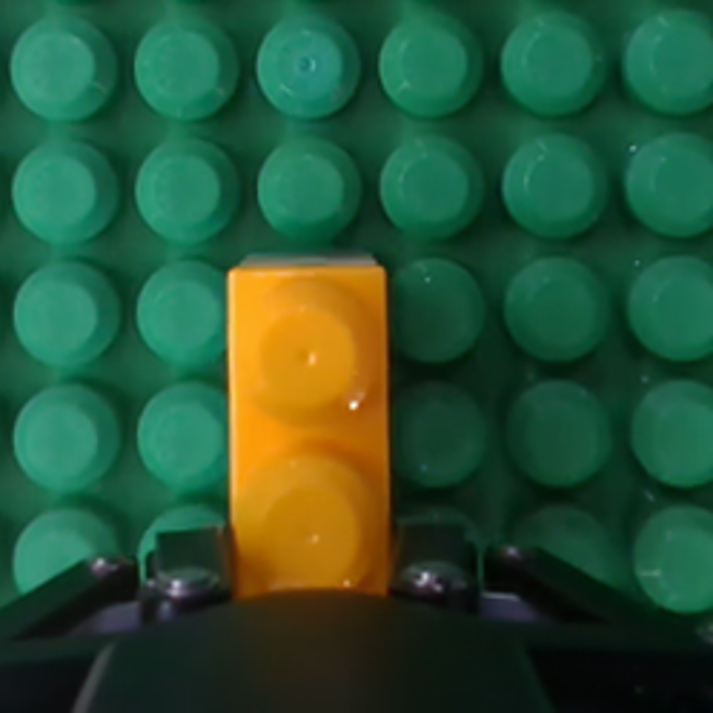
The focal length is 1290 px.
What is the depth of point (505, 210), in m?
0.34
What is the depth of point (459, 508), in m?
0.34
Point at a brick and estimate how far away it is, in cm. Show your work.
Location: (310, 396)
Opposite edges: (231, 428), (391, 425)
Size in the image = sqrt((391 - 231)**2 + (428 - 425)**2) = 160 px
Actual size ~ 3.1 cm
Depth = focal length * actual size / size in the image = 1290 * 3.1 / 160 = 25.0 cm
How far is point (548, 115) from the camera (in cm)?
33.0
